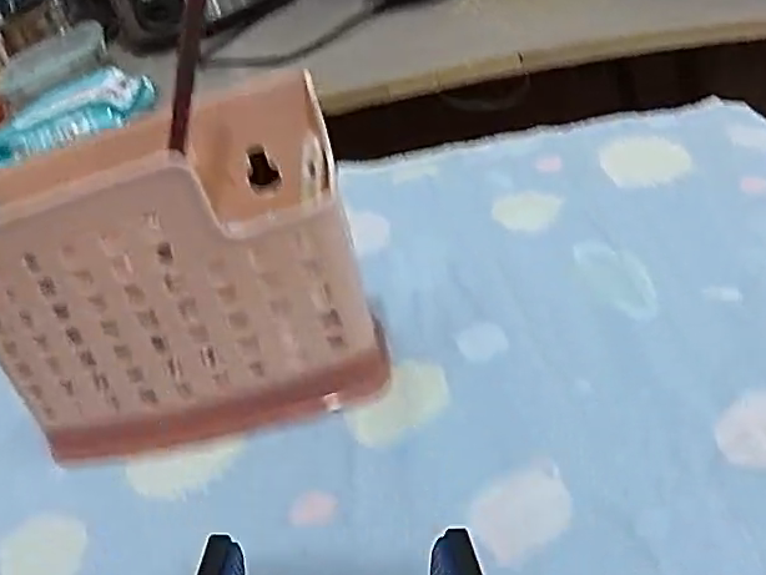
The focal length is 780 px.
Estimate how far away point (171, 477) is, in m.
0.366
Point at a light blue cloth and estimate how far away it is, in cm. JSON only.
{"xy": [701, 422], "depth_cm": 30.1}
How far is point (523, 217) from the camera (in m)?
0.452
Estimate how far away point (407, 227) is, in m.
0.478
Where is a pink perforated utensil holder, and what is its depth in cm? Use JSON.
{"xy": [160, 298], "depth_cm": 33.1}
